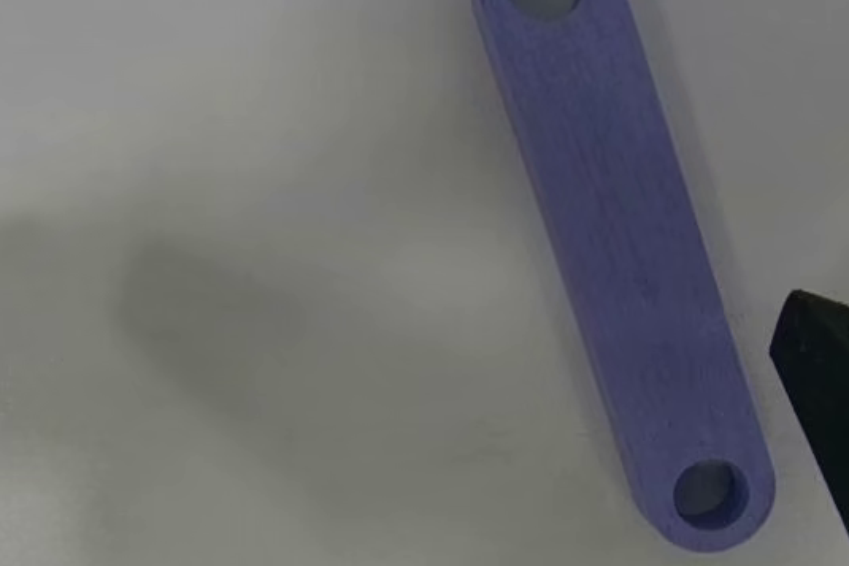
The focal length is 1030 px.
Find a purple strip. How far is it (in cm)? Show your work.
Position in the image: (619, 235)
Endpoints: (555, 255), (694, 210)
Size in pixels = √((694 − 555)² + (255 − 210)²) = 146 px
Real size ≈ 1.9 cm
Depth = focal length × real size / size in pixels = 1030 × 1.9 / 146 = 13.4 cm
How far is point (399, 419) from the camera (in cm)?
14.7
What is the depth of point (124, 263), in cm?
14.5
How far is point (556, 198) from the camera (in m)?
0.13
